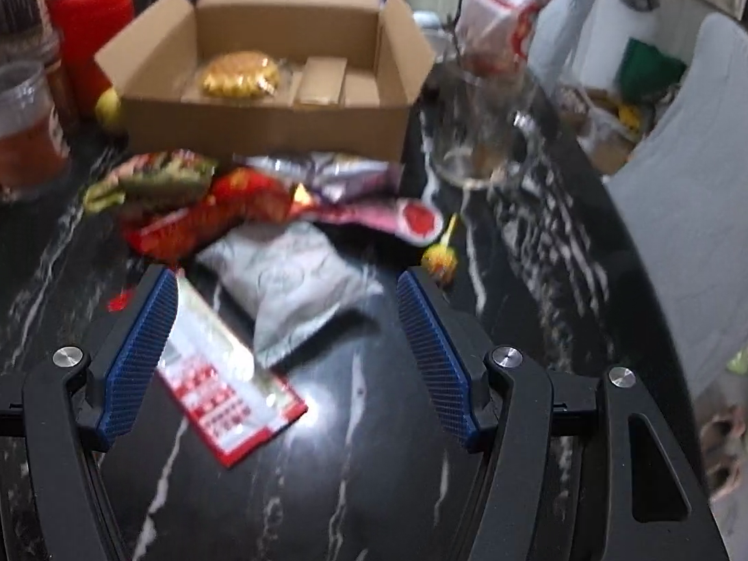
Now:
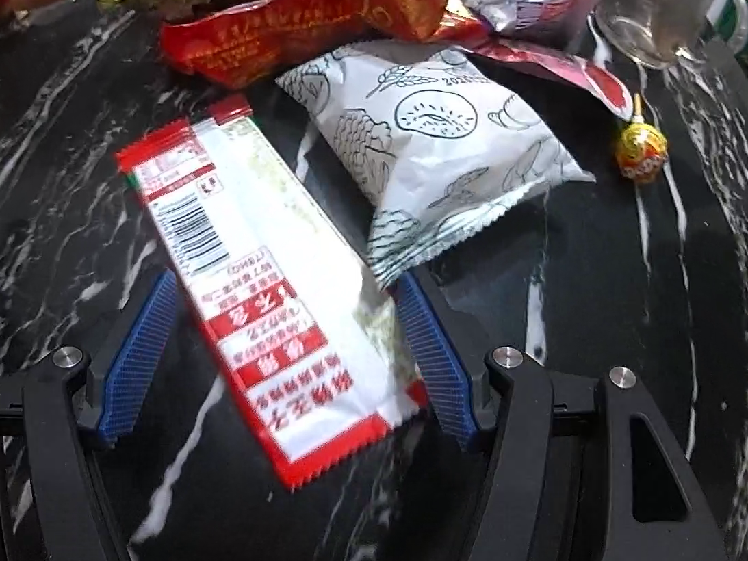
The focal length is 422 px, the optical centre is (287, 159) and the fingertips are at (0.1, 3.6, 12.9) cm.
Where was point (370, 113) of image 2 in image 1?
[246, 279]
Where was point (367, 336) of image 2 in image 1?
[257, 389]
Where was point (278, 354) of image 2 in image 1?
[212, 401]
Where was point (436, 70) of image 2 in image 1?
[284, 246]
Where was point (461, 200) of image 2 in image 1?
[300, 319]
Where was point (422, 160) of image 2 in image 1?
[273, 303]
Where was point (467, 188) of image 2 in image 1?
[301, 313]
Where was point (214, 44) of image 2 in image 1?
[159, 237]
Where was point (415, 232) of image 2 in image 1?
[276, 337]
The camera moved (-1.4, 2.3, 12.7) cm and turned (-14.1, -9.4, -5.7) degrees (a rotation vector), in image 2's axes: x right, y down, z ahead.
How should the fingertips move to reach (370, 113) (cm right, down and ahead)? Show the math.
Match in image 1: (246, 279)
Lens distortion: too large to triangulate
Estimated depth ≈ 13.2 cm
Right of the camera = (x − centre x) × depth / focal length = (370 − 287) × 13.2 / 422 = 2.6 cm
Down from the camera = (y − centre y) × depth / focal length = (113 − 159) × 13.2 / 422 = -1.4 cm
Offset = (right, down, depth) − fingertips = (2.6, -1.4, 13.2) − (0.1, 3.6, 12.9) = (2.5, -5.0, 0.3) cm
Would the fingertips close on that exact spot? no
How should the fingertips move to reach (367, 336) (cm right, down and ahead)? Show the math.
Match in image 1: (257, 389)
Lens distortion: too large to triangulate
Estimated depth ≈ 11.5 cm
Right of the camera ≈ 2.3 cm
Down from the camera ≈ 5.2 cm
Offset = (right, down, depth) − fingertips = (2.3, 5.2, 11.5) − (0.1, 3.6, 12.9) = (2.2, 1.6, -1.4) cm
Would the fingertips close on that exact spot? maybe
